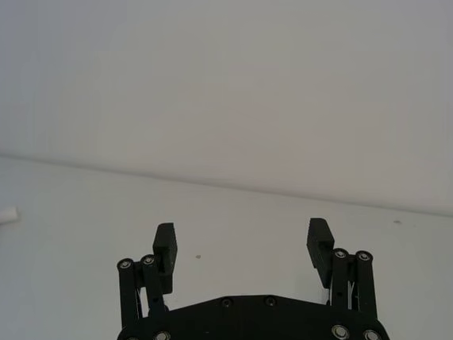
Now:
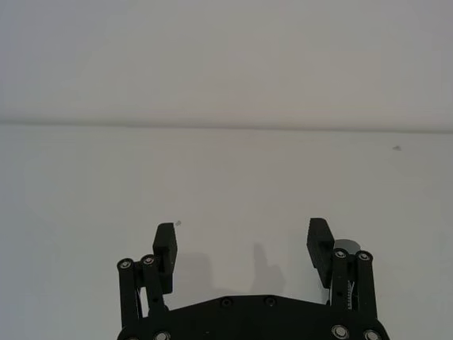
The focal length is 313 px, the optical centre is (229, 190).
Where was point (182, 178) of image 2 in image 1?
[209, 219]
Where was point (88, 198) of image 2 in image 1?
[128, 224]
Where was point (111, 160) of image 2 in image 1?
[151, 199]
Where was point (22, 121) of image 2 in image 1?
[81, 163]
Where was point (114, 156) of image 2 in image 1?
[154, 196]
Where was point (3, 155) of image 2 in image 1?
[62, 184]
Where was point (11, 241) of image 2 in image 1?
[61, 246]
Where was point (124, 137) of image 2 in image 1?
[164, 184]
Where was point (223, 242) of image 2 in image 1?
[239, 271]
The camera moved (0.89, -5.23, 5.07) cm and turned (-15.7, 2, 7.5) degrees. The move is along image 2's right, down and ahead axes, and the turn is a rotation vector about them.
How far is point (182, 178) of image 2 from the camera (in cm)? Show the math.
Match in image 1: (209, 219)
Lens distortion: small
Without the rotation = (209, 219) rotated by (15.7, -2, -7.5) degrees = (196, 136)
Shift in y = 136 - 178 = -42 px
Pixels from centre = 136 - 190 = -54 px
Depth = (focal length * move down - pixels from centre * move ahead) / shift = (313 * (-5.23) - (-54) * 5.07) / (-42) = (-1636.99 - (-273.78)) / (-42) = -1363.21 / (-42) = 32.5 cm
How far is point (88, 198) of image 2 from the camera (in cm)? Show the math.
Match in image 1: (128, 224)
Lens distortion: small
Without the rotation = (128, 224) rotated by (15.7, -2, -7.5) degrees = (115, 152)
Shift in y = 152 - 198 = -46 px
Pixels from centre = 152 - 190 = -38 px
Depth = (focal length * move down - pixels from centre * move ahead) / shift = (313 * (-5.23) - (-38) * 5.07) / (-46) = (-1636.99 - (-192.66)) / (-46) = -1444.33 / (-46) = 31.4 cm
